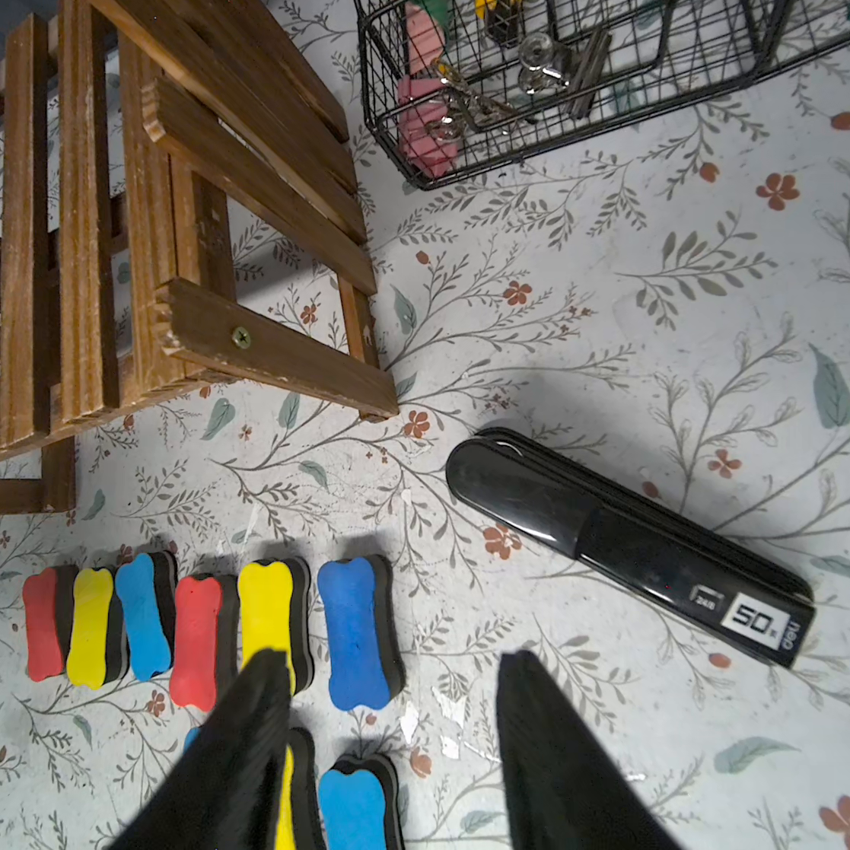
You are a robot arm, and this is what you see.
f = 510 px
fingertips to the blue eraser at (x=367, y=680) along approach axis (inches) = 4.4
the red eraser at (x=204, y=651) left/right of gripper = left
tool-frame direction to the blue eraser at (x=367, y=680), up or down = down
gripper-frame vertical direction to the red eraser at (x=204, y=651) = down
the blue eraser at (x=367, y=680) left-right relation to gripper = left
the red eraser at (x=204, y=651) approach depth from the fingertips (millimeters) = 147
